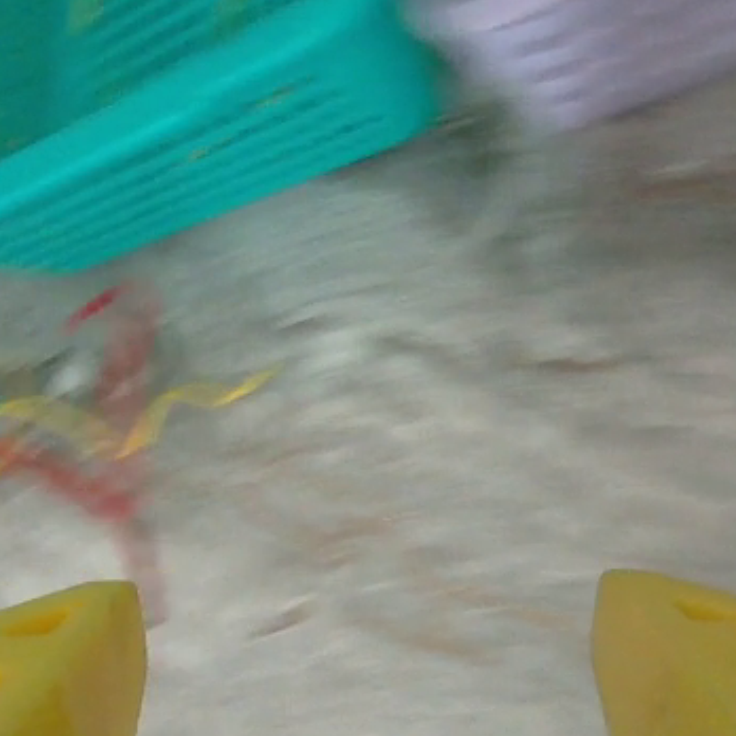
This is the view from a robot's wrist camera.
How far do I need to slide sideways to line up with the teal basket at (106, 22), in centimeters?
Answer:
left 12.8cm
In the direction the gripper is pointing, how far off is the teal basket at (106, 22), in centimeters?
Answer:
about 36.7cm
